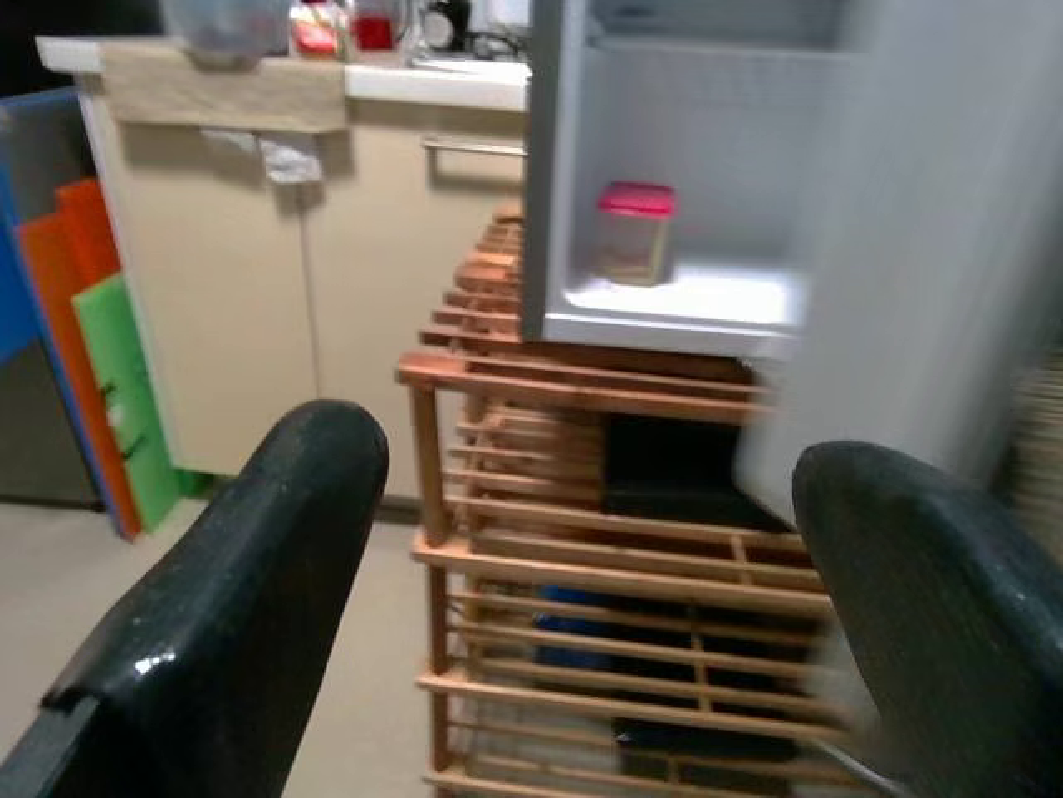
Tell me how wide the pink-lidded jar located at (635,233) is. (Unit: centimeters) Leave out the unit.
6.0
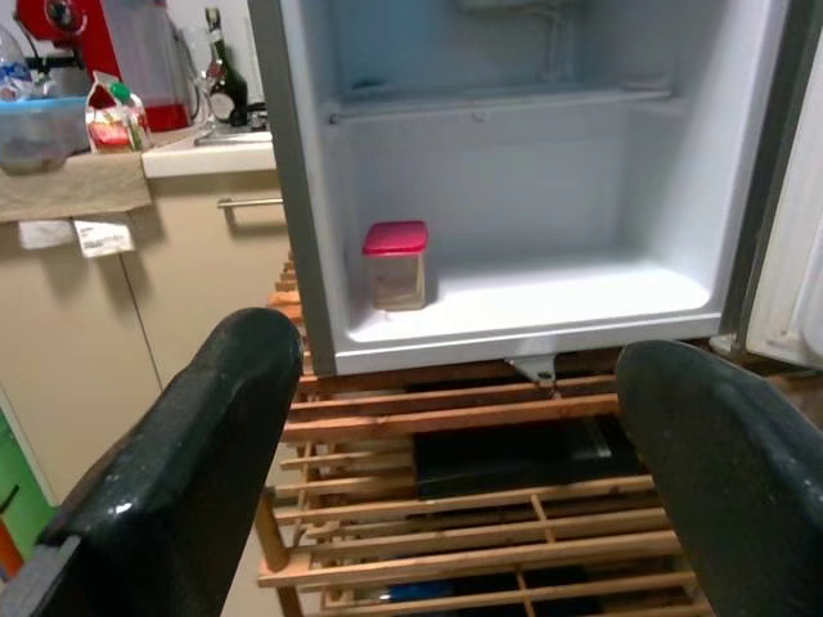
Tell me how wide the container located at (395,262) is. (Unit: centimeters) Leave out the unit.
5.4
